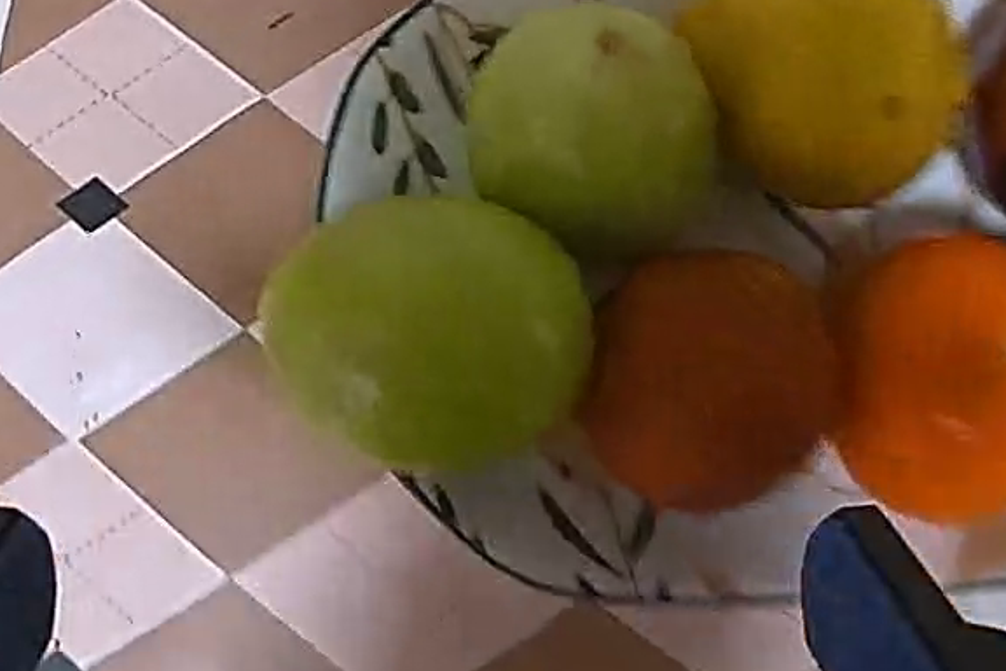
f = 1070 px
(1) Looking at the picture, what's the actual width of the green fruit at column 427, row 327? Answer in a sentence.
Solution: To fit around the green fruit at column 427, row 327, the fingers should spread 0.058 metres.
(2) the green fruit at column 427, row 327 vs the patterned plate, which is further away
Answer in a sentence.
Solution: Looking at the green fruit at column 427, row 327 and the patterned plate, the one further back is the patterned plate.
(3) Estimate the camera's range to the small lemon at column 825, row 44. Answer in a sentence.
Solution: In camera coordinates, the small lemon at column 825, row 44 has a depth of 0.203 metres.
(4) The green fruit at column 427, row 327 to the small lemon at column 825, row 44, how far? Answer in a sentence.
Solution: Going straight from the green fruit at column 427, row 327 to the small lemon at column 825, row 44 covers 0.098 metres.
